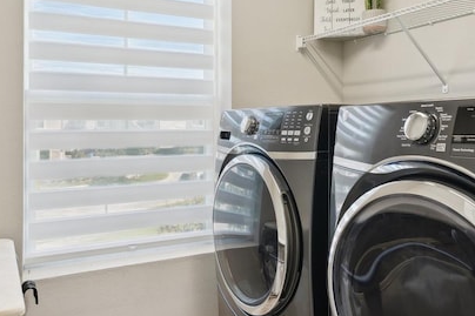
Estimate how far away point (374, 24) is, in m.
2.100
